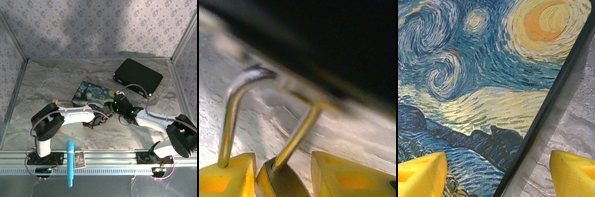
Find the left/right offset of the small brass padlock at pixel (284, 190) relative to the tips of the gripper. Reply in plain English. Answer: I need to move sideways to line up with the small brass padlock at pixel (284, 190), and the move is 1 millimeter to the right.
